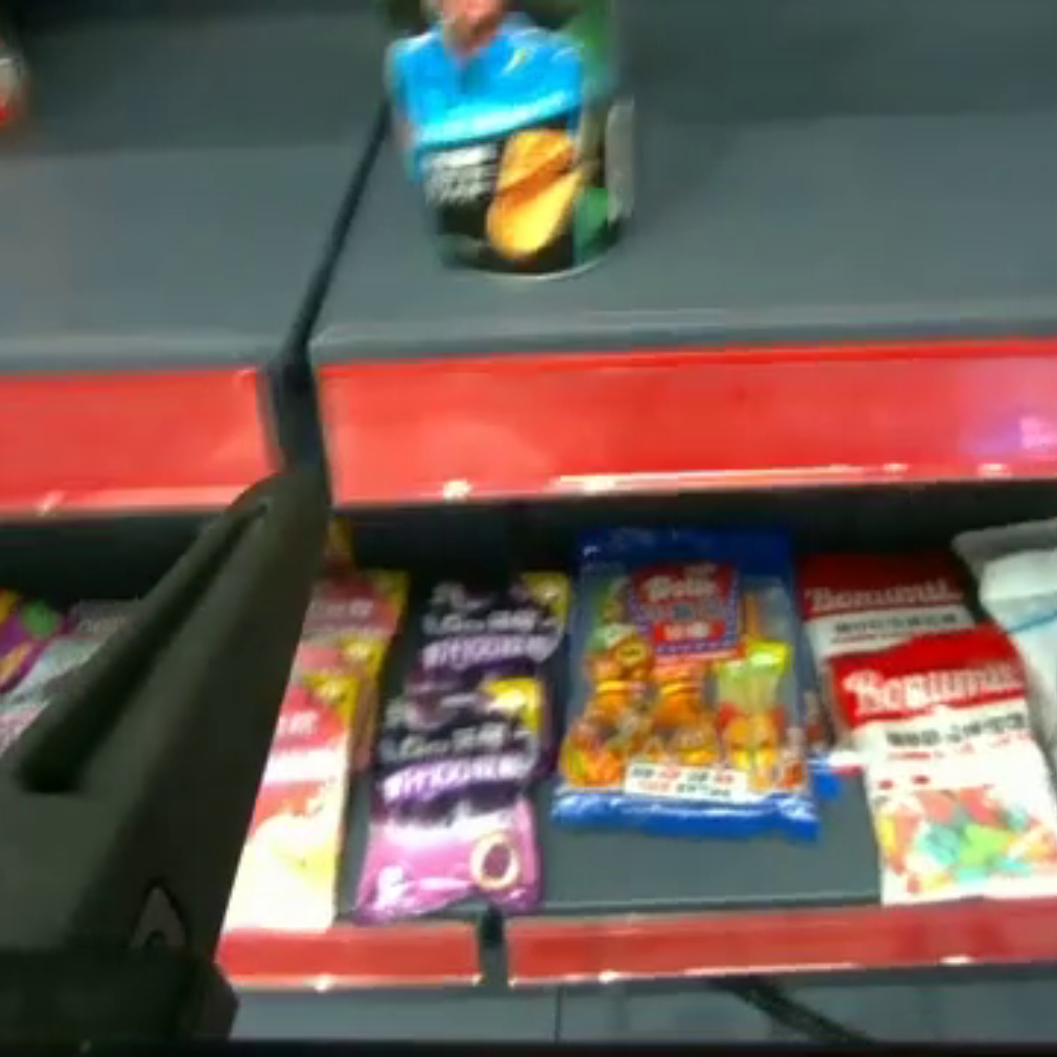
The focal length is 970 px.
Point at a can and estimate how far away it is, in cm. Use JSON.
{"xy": [509, 107], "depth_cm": 25.4}
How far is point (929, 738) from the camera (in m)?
0.603
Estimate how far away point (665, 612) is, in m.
0.669
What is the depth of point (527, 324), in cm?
27.0
